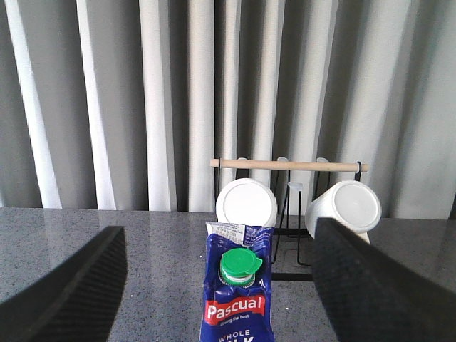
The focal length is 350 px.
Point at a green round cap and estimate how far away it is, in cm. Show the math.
Pixel: (239, 263)
Edge pixels: (226, 281), (249, 249)
Size in pixels = √((249 − 226)² + (281 − 249)²) = 39 px
Physical size ≈ 3.2 cm
Distance from the camera = focal length × physical size / size in pixels = 350 × 3.2 / 39 = 28.7 cm
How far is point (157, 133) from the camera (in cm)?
64.8
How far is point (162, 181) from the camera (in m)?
0.692
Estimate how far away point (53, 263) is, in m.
0.576
